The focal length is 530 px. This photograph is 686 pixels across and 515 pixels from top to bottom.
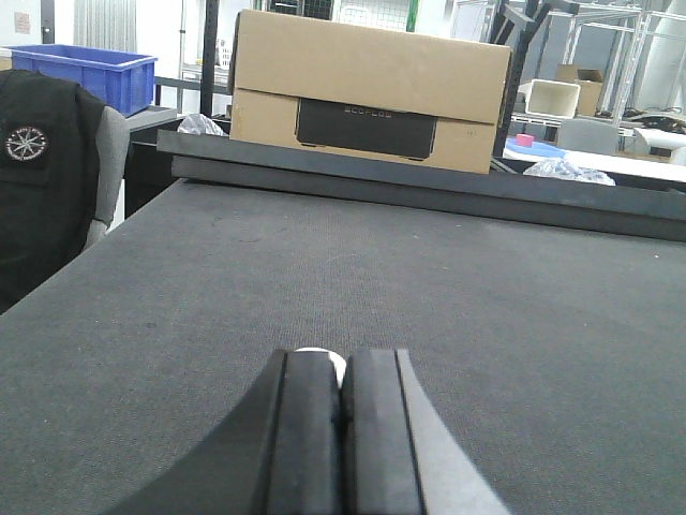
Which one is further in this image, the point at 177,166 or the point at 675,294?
the point at 177,166

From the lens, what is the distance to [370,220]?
0.835 m

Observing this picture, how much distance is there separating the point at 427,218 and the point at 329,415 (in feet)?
2.666

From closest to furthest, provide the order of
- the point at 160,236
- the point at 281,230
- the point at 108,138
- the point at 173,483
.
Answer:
1. the point at 173,483
2. the point at 160,236
3. the point at 281,230
4. the point at 108,138

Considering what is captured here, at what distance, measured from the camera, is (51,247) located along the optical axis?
984mm

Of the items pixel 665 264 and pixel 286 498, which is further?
pixel 665 264

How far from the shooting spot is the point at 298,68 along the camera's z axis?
881 millimetres

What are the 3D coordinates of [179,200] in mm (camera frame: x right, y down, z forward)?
(-238, -53, 845)

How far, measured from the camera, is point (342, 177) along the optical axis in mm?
928

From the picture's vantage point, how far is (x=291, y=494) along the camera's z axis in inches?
2.79

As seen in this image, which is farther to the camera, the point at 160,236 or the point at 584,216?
the point at 584,216

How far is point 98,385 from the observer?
0.377 m

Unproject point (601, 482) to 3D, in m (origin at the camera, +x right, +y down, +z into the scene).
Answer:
(0.170, 0.155, 0.332)

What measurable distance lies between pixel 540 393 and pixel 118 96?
128.6 cm

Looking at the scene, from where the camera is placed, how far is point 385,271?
63.6 cm

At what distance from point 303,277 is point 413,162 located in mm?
421

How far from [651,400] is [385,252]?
34.5cm

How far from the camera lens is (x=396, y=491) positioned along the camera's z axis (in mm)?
71

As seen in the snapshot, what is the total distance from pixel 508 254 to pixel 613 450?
413 mm

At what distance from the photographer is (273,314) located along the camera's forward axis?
1.646 ft

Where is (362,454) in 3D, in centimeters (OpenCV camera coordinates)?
(0.5, 3.2, 7.9)

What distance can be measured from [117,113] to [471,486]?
1.127 meters

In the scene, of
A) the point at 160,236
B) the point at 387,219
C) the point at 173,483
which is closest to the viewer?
the point at 173,483
